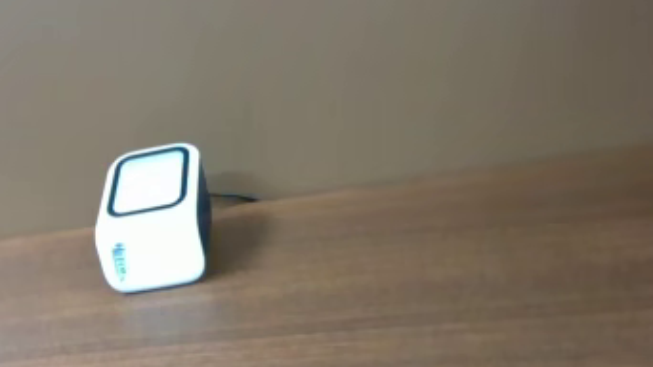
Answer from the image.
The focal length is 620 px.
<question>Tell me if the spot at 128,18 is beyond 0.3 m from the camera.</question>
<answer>Yes.</answer>
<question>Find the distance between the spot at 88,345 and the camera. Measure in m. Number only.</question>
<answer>0.460</answer>
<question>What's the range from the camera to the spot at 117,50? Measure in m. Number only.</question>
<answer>0.587</answer>
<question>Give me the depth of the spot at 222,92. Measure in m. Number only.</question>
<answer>0.602</answer>
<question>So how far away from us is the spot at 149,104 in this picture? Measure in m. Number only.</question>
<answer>0.609</answer>
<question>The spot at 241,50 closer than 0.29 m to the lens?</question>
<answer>No.</answer>
